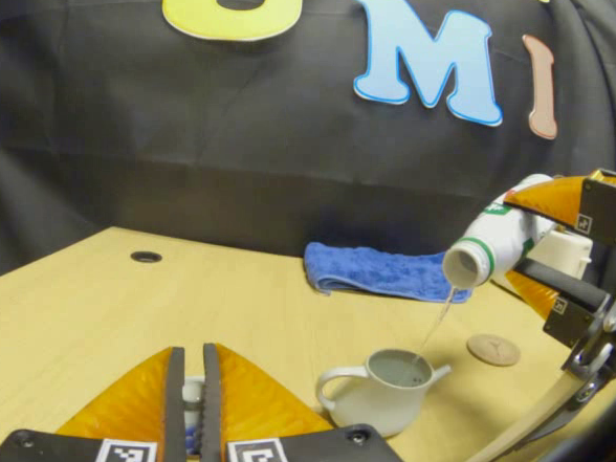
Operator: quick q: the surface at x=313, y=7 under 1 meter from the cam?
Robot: Yes.
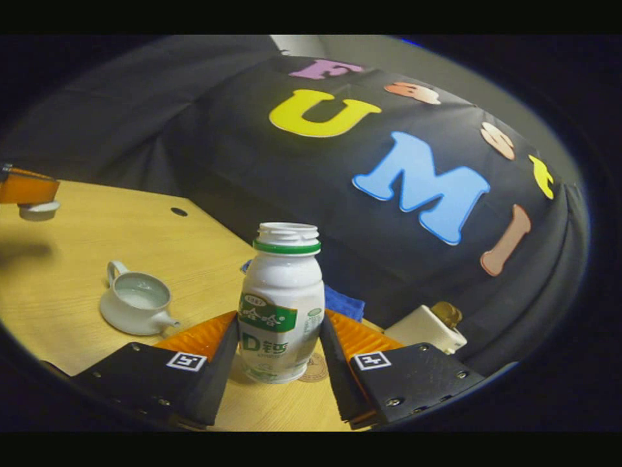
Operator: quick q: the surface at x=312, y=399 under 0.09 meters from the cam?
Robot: No.
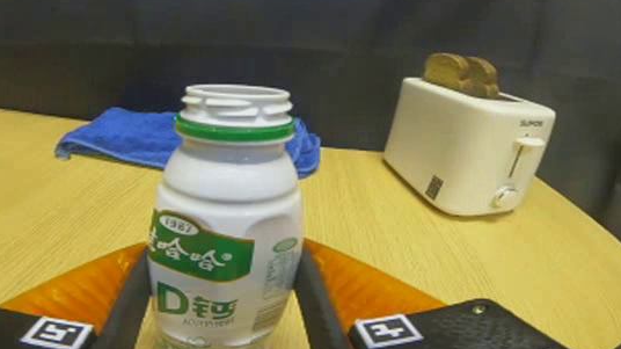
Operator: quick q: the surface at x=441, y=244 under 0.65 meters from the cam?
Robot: Yes.
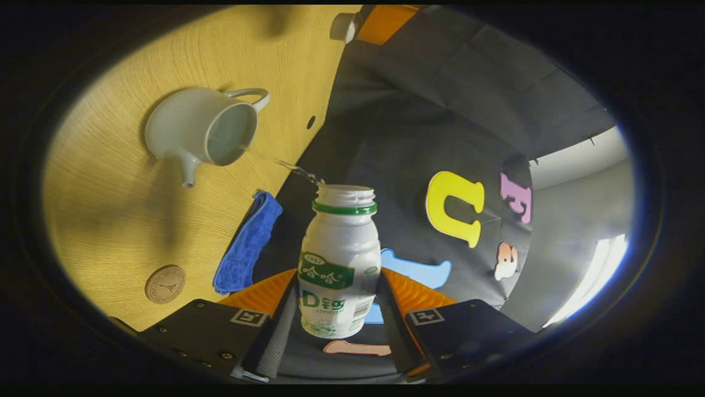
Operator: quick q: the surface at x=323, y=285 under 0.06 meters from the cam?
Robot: No.
